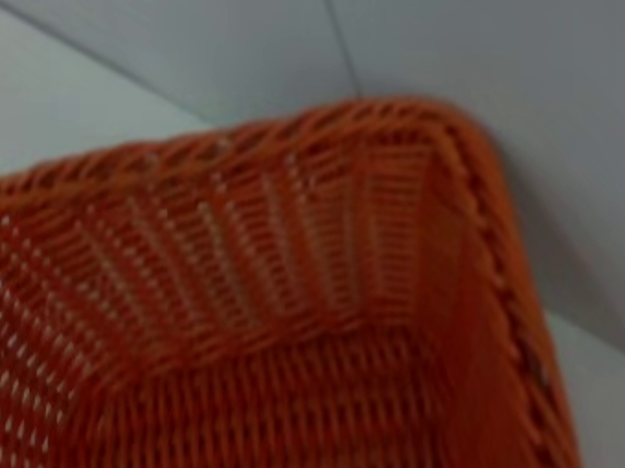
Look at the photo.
Q1. camera distance: the point at x=390, y=133 less than the point at x=295, y=432?
A1. yep

Q2. how far away is the point at x=295, y=432 from the point at x=390, y=133
(in inches) Answer in a sentence.
A2. The point at x=390, y=133 and the point at x=295, y=432 sit about 5.2 in from each other.

Q3. I need to know which of the point at x=203, y=307 and the point at x=554, y=162 is farther from the camera. Answer in a sentence.
A3. In this photo, of the point at x=203, y=307 and the point at x=554, y=162, the more distant one is the point at x=203, y=307.

Q4. depth from camera for the point at x=65, y=459
(in inches) Answer in a sentence.
A4. The camera depth at the point at x=65, y=459 is 17.9 in.

